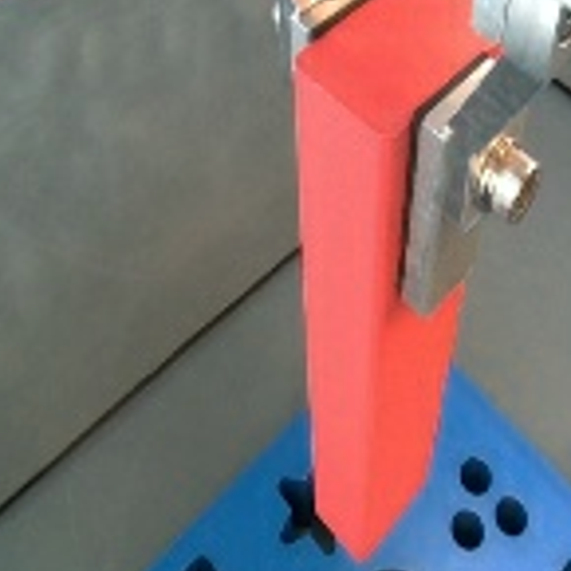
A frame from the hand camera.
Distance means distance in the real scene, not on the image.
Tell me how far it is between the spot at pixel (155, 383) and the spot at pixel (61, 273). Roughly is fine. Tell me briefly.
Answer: About 9 centimeters, straight-line.
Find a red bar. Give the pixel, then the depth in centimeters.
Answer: (376, 277), 14 centimeters
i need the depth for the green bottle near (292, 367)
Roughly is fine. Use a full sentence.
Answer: I can't answer that: there isn't a green bottle in the photo.
